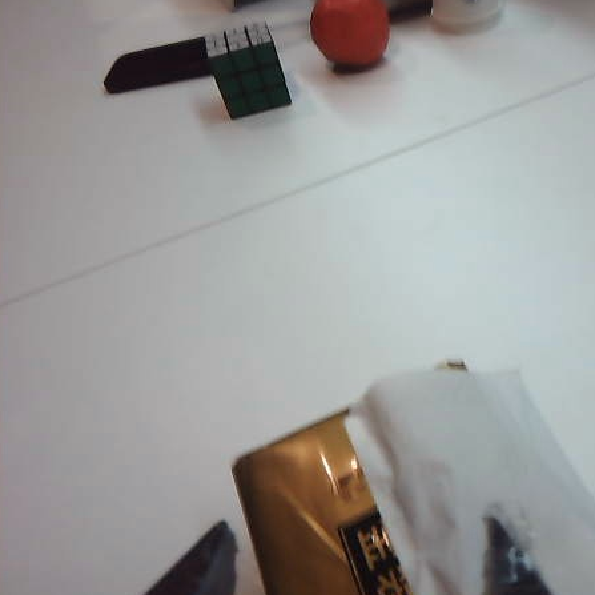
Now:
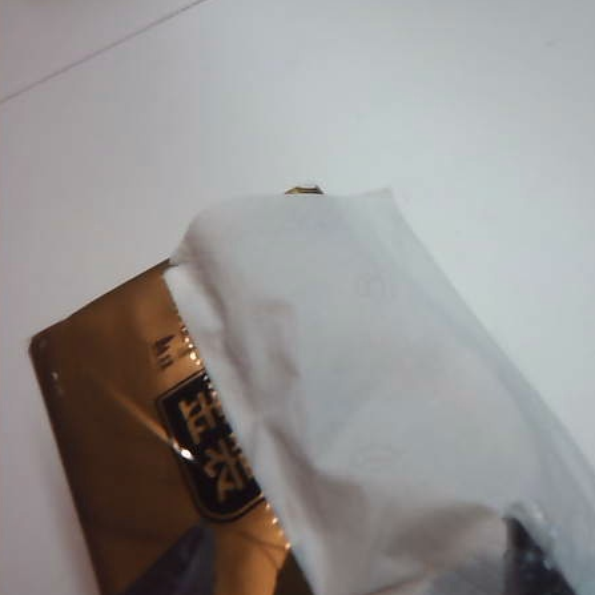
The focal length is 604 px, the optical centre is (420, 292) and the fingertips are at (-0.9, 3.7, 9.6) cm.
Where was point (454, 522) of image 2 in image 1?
out of view
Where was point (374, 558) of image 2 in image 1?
out of view
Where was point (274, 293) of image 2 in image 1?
[438, 456]
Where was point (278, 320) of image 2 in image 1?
[440, 479]
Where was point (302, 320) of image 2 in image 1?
[459, 481]
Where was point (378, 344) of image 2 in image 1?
[517, 510]
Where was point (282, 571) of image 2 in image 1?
out of view
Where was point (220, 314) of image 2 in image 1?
[391, 464]
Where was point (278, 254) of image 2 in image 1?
[439, 423]
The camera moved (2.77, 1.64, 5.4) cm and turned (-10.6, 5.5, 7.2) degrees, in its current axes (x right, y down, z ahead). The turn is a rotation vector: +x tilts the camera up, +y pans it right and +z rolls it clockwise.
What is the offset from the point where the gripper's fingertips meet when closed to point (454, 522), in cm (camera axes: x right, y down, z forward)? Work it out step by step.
Match in image 1: out of view, so can't triangulate
Depth by eye ~ 12.0 cm
Right of the camera = (x - centre x) * depth / focal length = (454 - 420) * 12.0 / 604 = 0.7 cm
Down from the camera = (y - centre y) * depth / focal length = (522 - 292) * 12.0 / 604 = 4.6 cm
From the fingertips = (right, down, depth) - fingertips = (0.7, 4.6, 12.0) - (-0.9, 3.7, 9.6) = (1.6, 0.9, 2.4) cm
If I closed now, would that point be between the fingertips? no
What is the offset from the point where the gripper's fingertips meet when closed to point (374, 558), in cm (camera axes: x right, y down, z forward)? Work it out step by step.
Match in image 1: out of view, so can't triangulate
Depth by eye ~ 12.1 cm
Right of the camera = (x - centre x) * depth / focal length = (374 - 420) * 12.1 / 604 = -0.9 cm
Down from the camera = (y - centre y) * depth / focal length = (558 - 292) * 12.1 / 604 = 5.3 cm
From the fingertips = (right, down, depth) - fingertips = (-0.9, 5.3, 12.1) - (-0.9, 3.7, 9.6) = (0.0, 1.6, 2.5) cm
If I closed now, would that point be between the fingertips? no
